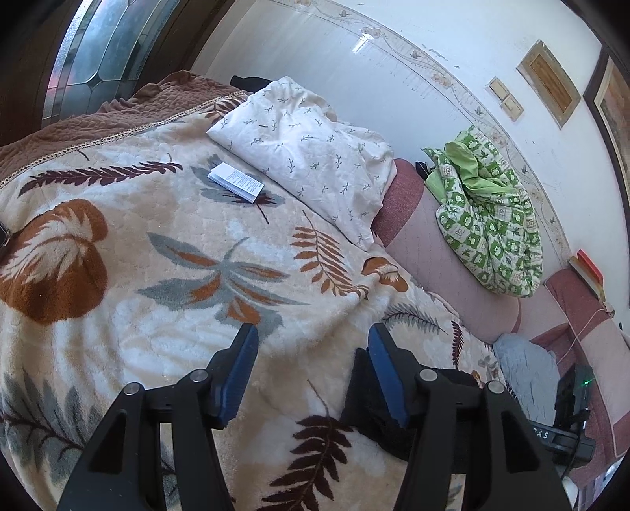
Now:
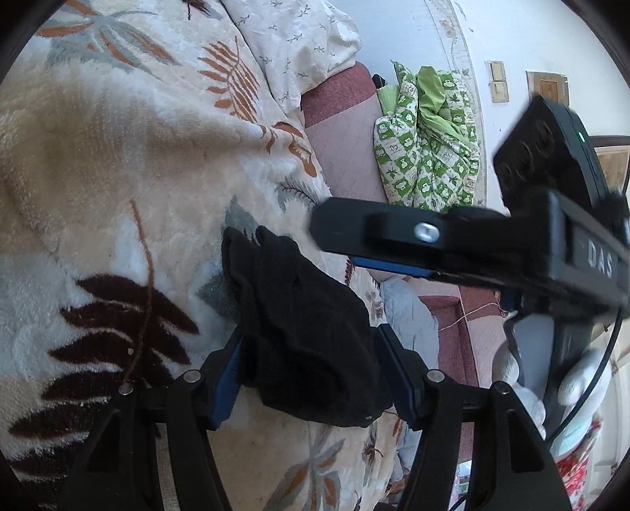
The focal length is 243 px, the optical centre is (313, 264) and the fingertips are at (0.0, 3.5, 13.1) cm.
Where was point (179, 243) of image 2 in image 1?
[335, 390]
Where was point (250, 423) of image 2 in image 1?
[385, 470]
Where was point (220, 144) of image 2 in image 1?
[338, 324]
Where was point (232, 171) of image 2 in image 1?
[349, 332]
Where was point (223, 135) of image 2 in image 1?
[338, 320]
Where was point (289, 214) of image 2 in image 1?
[395, 338]
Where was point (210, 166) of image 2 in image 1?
[335, 337]
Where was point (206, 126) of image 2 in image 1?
[329, 325]
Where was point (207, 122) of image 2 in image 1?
[329, 323]
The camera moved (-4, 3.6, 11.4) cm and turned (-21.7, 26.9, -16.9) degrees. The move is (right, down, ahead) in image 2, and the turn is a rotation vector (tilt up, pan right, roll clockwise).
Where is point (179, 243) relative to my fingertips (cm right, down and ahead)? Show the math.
Match in image 1: (335, 390)
Lens distortion: too large to triangulate
Estimated depth ≈ 11.1 cm
Right of the camera ≈ -6.9 cm
Down from the camera ≈ -1.1 cm
Offset = (right, down, depth) - fingertips = (-6.9, -1.1, 11.1) - (0.0, 3.5, 13.1) = (-6.9, -4.6, -2.0) cm
Between the fingers? no
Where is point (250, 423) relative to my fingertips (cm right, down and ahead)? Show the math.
Match in image 1: (385, 470)
Lens distortion: too large to triangulate
Estimated depth ≈ 11.8 cm
Right of the camera ≈ -3.8 cm
Down from the camera ≈ 9.4 cm
Offset = (right, down, depth) - fingertips = (-3.8, 9.4, 11.8) - (0.0, 3.5, 13.1) = (-3.8, 5.9, -1.3) cm
Between the fingers? no
